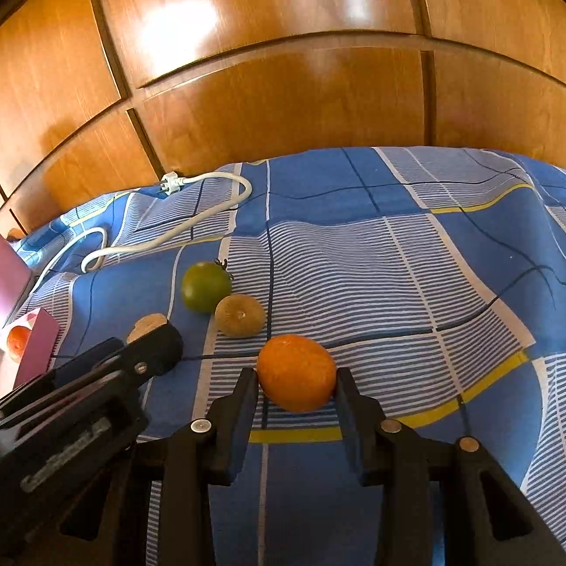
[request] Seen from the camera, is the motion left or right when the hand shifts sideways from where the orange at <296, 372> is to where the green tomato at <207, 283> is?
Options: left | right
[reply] left
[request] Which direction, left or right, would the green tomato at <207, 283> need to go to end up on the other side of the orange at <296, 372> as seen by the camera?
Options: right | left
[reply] right
